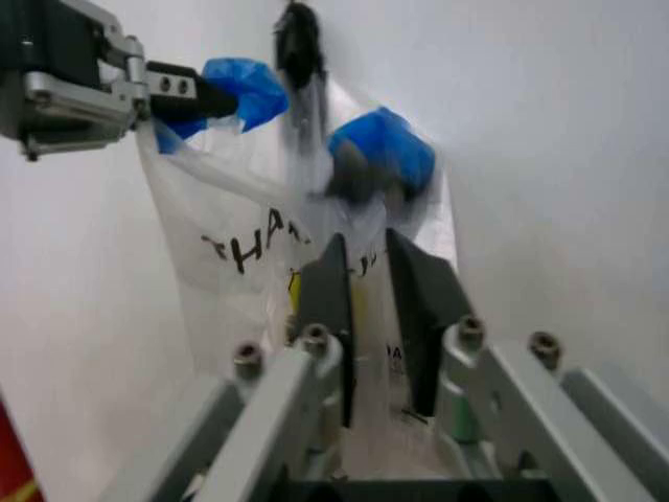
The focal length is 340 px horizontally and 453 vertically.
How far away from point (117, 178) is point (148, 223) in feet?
0.23

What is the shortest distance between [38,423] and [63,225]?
36.8 cm

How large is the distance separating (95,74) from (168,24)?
34.0cm

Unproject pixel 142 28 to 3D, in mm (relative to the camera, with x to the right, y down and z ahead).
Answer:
(-250, -223, 444)

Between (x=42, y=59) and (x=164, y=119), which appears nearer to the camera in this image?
(x=42, y=59)

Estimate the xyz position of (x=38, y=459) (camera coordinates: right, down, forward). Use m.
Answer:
(-0.636, 0.332, 0.729)

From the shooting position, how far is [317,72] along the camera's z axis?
0.37 metres

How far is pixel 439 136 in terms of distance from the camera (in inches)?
15.15

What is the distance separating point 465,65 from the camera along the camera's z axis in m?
0.36

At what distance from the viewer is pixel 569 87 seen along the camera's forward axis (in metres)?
0.34

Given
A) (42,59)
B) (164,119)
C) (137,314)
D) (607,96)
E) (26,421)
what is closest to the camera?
(42,59)

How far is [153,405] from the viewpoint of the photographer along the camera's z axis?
0.59m

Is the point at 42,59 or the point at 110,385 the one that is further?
the point at 110,385

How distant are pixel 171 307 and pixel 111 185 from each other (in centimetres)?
16.6

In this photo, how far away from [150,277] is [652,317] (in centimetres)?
66.1

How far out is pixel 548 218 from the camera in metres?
0.38

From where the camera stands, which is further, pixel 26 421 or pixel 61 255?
pixel 26 421

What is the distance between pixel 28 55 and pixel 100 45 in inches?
1.19

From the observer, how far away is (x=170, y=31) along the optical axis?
17.16 inches

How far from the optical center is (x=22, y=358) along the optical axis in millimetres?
664

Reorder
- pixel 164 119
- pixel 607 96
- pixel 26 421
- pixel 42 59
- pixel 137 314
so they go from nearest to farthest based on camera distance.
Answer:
1. pixel 42 59
2. pixel 164 119
3. pixel 607 96
4. pixel 137 314
5. pixel 26 421

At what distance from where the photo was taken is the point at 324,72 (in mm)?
378

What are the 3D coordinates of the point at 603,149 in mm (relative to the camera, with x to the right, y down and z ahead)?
(281, -82, 349)
